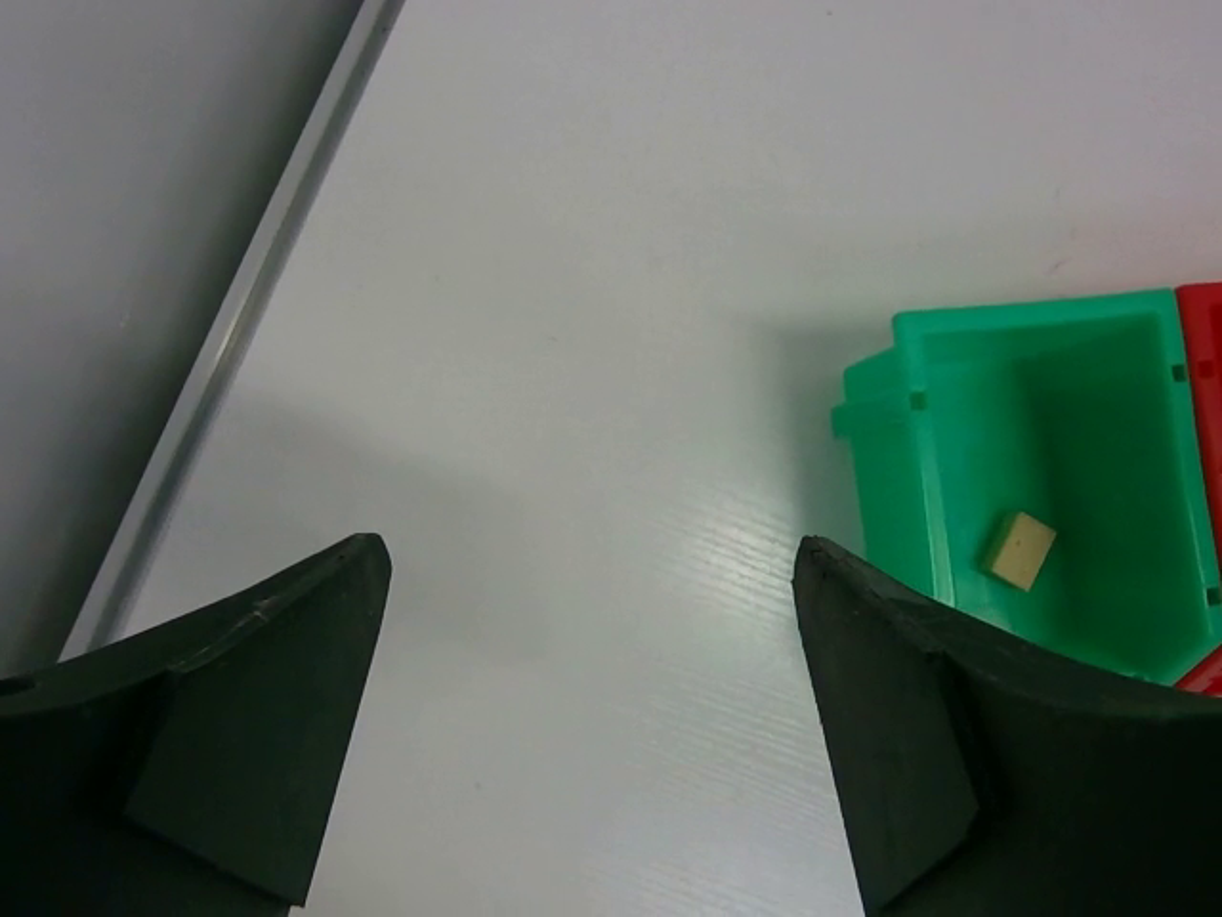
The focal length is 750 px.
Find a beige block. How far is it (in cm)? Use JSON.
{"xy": [1020, 553], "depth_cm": 33.7}
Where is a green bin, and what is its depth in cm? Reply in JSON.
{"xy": [919, 442], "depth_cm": 27.1}
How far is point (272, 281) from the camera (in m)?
0.346
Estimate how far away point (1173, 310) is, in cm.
28.5
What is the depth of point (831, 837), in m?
0.337
